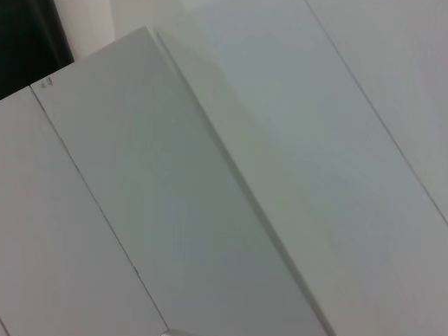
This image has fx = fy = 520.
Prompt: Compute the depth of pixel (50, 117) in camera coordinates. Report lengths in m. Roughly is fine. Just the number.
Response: 1.47

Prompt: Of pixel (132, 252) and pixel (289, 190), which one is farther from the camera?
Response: pixel (132, 252)

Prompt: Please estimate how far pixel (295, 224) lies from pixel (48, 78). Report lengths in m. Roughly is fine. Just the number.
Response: 0.80

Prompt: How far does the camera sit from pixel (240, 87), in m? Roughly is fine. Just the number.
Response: 1.04

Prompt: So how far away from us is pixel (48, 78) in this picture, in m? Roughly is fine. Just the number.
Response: 1.48

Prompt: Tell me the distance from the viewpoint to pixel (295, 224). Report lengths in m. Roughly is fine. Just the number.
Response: 1.19

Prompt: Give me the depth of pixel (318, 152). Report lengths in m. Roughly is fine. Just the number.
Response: 0.87

